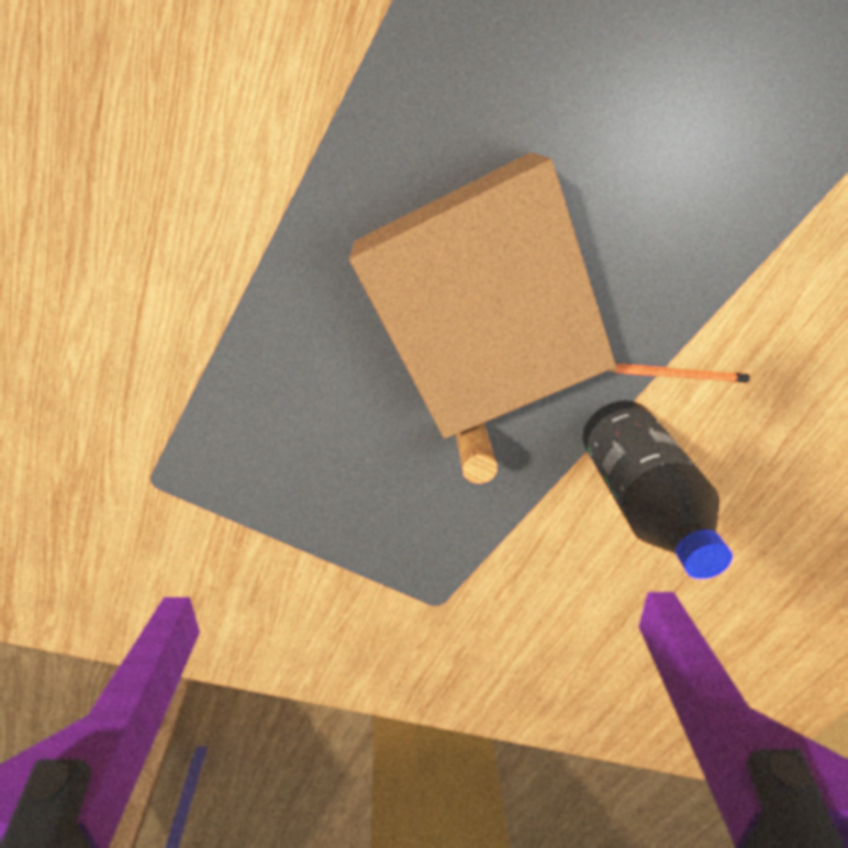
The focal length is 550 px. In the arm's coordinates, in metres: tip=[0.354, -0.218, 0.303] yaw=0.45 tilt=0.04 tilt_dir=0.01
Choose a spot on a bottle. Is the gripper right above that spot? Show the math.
Bottle: at (657, 486)
Where the gripper would land: (399, 257)
Gap right in the picture ≈ 0.170 m
Gap up in the picture ≈ -0.142 m
Picture right, in the arm's axes = (cos(yaw), sin(yaw)) = (cos(0.45), sin(0.45)) = (0.900, 0.435)
Picture up, in the arm's axes = (-sin(yaw), cos(yaw)) = (-0.435, 0.900)
Move = gap right × picture right + gap up × picture up = 0.170 × (0.900, 0.435) + (-0.142) × (-0.435, 0.900) = (0.215, -0.054) m
Target = tip + move = (0.354, -0.218) + (0.215, -0.054) = (0.569, -0.272) m
Length of the move = √(0.215² + (-0.054)²) = 0.222 m
Lined up (within 0.02 m)? 0.222 ≥ 0.02, so no
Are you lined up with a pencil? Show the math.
Pencil: at (682, 373)
Where the gripper would land: (399, 257)
Gap right in the picture ≈ 0.228 m
Gap up in the picture ≈ -0.108 m
Picture right, in the arm's axes = (cos(yaw), sin(yaw)) = (cos(0.45), sin(0.45)) = (0.900, 0.435)
Picture up, in the arm's axes = (-sin(yaw), cos(yaw)) = (-0.435, 0.900)
Move = gap right × picture right + gap up × picture up = 0.228 × (0.900, 0.435) + (-0.108) × (-0.435, 0.900) = (0.252, 0.002) m
Target = tip + move = (0.354, -0.218) + (0.252, 0.002) = (0.606, -0.216) m
Length of the move = √(0.252² + 0.002²) = 0.252 m
Lined up (within 0.02 m)? 0.252 ≥ 0.02, so no
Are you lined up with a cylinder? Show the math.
Cylinder: at (476, 455)
Where the gripper would land: (399, 257)
Gap right in the picture ≈ 0.052 m
Gap up in the picture ≈ -0.142 m
Picture right, in the arm's axes = (cos(yaw), sin(yaw)) = (cos(0.45), sin(0.45)) = (0.900, 0.435)
Picture up, in the arm's axes = (-sin(yaw), cos(yaw)) = (-0.435, 0.900)
Move = gap right × picture right + gap up × picture up = 0.052 × (0.900, 0.435) + (-0.142) × (-0.435, 0.900) = (0.109, -0.105) m
Target = tip + move = (0.354, -0.218) + (0.109, -0.105) = (0.463, -0.323) m
Length of the move = √(0.109² + (-0.105)²) = 0.151 m
Lined up (within 0.02 m)? 0.151 ≥ 0.02, so no
